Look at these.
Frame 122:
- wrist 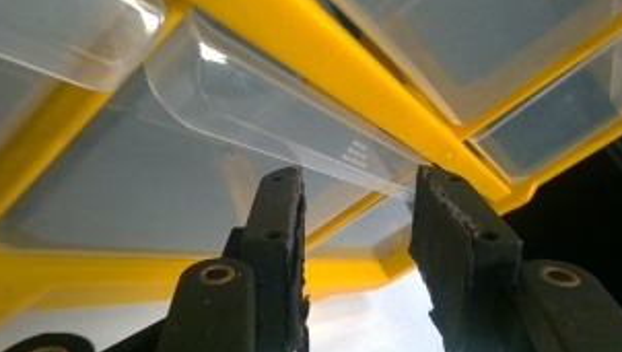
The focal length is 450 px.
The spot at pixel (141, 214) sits 5.2 in from the camera.
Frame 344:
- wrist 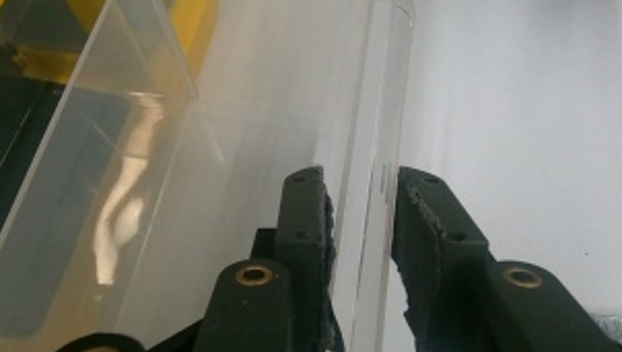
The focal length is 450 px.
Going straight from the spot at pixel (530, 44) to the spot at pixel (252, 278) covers 9.3 in.
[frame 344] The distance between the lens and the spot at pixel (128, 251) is 7.5 in.
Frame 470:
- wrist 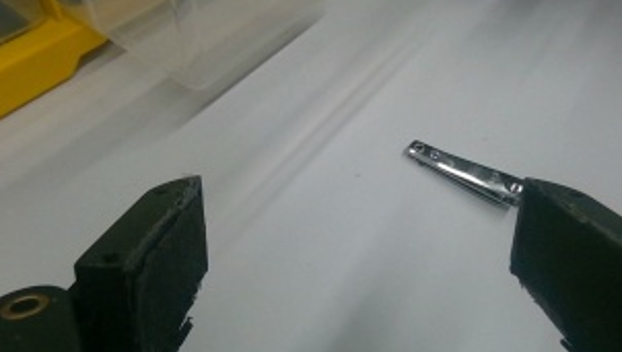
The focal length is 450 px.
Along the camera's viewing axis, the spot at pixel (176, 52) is 8.1 in out.
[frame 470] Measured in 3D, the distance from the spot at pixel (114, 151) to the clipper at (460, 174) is 6.5 in.
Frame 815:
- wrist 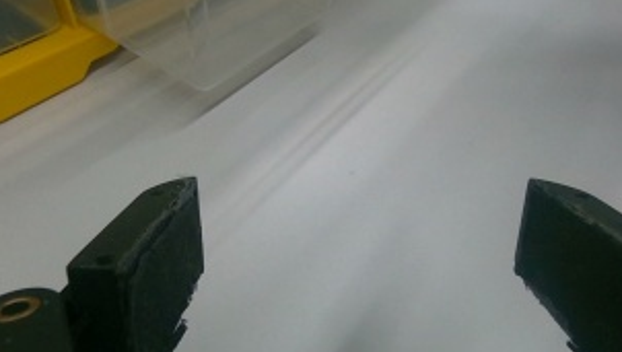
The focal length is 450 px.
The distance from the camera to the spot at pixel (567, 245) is 2.9 in.
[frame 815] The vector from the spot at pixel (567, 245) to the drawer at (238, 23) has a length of 7.7 in.
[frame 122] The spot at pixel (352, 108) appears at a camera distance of 4.3 in.
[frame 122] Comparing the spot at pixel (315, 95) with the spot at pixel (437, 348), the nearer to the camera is the spot at pixel (315, 95).
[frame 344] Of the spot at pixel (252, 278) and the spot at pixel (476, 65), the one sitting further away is the spot at pixel (476, 65).
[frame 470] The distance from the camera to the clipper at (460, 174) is 8.2 in.
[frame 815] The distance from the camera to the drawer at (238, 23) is 8.9 in.
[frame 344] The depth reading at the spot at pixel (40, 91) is 8.2 in.
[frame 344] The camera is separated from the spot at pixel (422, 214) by 3.3 in.
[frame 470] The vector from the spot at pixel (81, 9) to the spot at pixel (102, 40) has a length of 1.1 in.
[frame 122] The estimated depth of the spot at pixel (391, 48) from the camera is 4.3 in.
